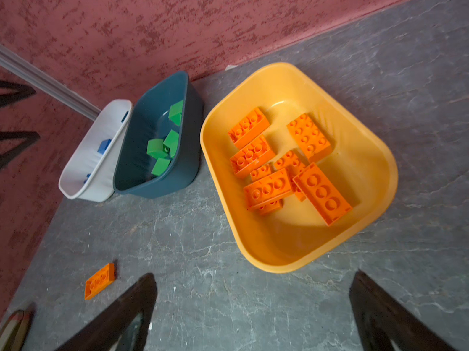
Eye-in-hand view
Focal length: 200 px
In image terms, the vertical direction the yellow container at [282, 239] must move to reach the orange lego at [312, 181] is up.
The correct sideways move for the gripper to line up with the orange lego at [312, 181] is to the right.
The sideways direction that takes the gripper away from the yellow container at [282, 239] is left.
